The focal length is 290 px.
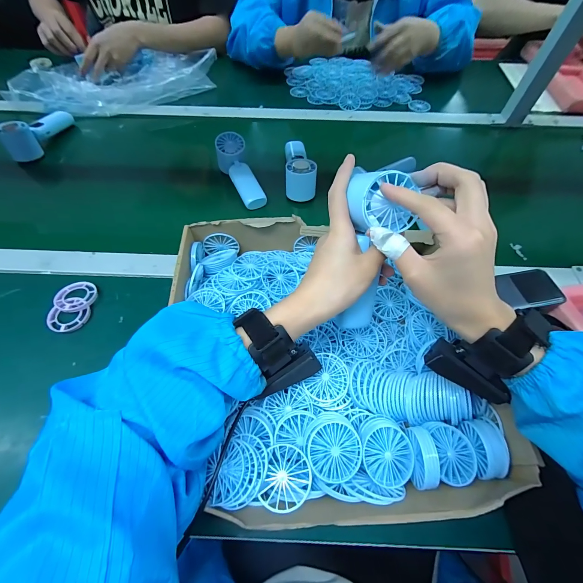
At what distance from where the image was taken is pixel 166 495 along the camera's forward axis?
19.6 centimetres

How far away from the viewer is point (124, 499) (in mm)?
175

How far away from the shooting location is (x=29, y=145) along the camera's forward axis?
1.896 ft

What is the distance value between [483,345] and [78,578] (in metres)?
0.298

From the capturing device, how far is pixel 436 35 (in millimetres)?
635

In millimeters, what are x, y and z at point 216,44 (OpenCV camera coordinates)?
(-214, -703, 818)

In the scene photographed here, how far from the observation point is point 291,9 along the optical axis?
2.453 feet

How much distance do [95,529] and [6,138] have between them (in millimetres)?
729

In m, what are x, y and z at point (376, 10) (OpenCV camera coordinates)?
(0.217, -0.719, 0.735)

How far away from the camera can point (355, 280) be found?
252mm

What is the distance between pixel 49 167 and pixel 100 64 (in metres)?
0.304

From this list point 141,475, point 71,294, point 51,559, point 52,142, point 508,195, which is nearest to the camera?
point 51,559

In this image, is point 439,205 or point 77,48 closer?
point 439,205

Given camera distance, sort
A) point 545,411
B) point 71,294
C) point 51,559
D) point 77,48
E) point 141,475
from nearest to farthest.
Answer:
point 51,559 < point 141,475 < point 545,411 < point 71,294 < point 77,48

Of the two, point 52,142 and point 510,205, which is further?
point 510,205

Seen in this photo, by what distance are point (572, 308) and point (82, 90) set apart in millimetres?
1014

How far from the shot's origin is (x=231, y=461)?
10.21 inches

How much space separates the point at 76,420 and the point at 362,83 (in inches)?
34.31

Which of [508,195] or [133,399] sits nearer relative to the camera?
[133,399]

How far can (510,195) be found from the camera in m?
1.131

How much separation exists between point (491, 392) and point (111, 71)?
39.73 inches

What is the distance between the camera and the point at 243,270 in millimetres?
389

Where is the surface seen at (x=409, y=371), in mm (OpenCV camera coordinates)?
(138, 93, 334)
